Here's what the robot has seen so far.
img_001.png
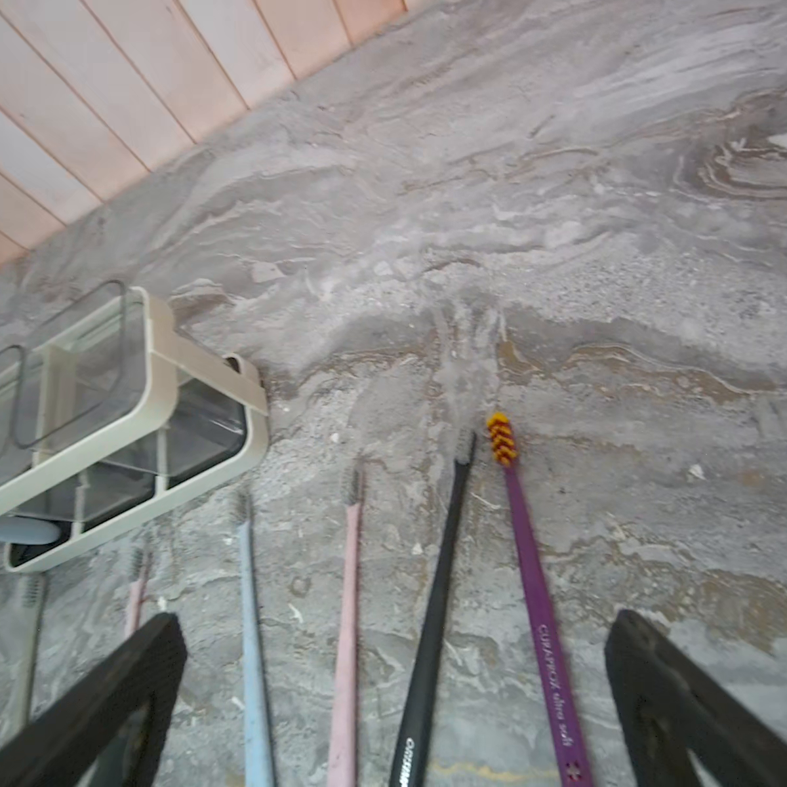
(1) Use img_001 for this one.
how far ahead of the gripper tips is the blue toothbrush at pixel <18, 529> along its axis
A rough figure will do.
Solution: 167 mm
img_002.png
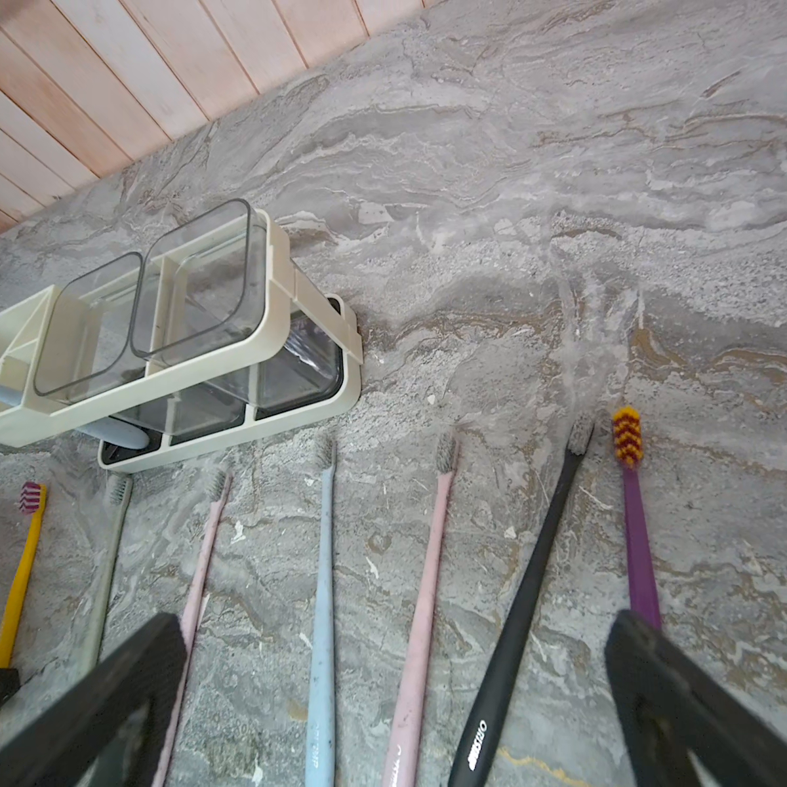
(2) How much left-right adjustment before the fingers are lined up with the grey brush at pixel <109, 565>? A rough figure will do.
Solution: 222 mm left
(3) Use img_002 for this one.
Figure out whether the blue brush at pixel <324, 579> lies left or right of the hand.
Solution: Left
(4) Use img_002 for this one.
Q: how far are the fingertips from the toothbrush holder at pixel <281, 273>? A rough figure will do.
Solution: 186 mm
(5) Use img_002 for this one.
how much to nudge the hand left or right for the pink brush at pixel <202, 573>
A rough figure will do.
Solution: 133 mm left
